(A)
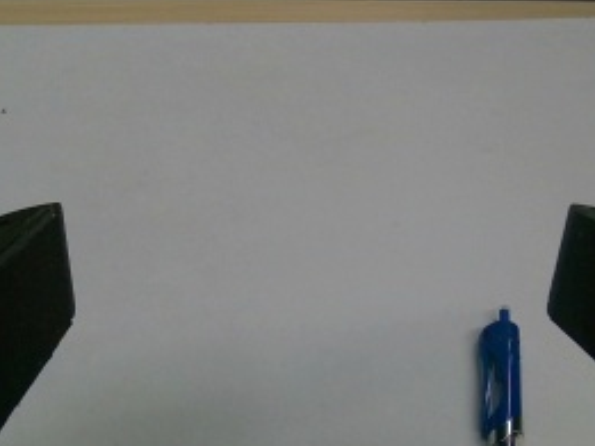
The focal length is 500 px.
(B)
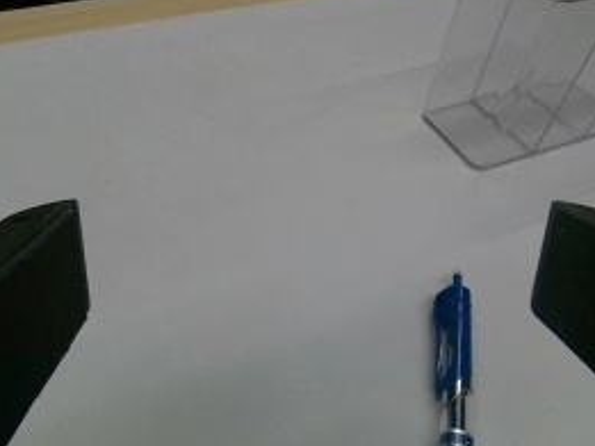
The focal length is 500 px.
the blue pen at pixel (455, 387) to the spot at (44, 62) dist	322mm
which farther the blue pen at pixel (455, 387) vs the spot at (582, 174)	the spot at (582, 174)
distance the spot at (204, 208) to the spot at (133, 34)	186mm
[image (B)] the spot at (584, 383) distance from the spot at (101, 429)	192mm
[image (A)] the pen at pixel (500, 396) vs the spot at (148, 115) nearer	the pen at pixel (500, 396)
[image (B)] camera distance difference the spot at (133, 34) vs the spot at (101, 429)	182mm
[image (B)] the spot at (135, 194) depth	255mm
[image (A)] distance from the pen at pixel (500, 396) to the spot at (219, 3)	402mm
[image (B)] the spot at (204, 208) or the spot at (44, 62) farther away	the spot at (44, 62)
